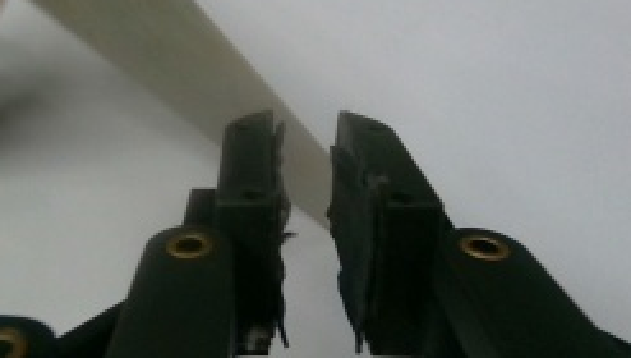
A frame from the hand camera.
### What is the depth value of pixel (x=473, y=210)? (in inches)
Close to 8.6 in.

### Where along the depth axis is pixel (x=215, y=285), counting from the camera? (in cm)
It's about 6.6 cm away.

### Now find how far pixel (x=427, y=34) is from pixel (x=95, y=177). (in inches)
Just about 6.7 in.

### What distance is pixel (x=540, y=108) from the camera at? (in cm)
That's 24.3 cm.

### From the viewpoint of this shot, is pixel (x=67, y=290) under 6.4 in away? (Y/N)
N

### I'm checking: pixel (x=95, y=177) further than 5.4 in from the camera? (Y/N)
Y

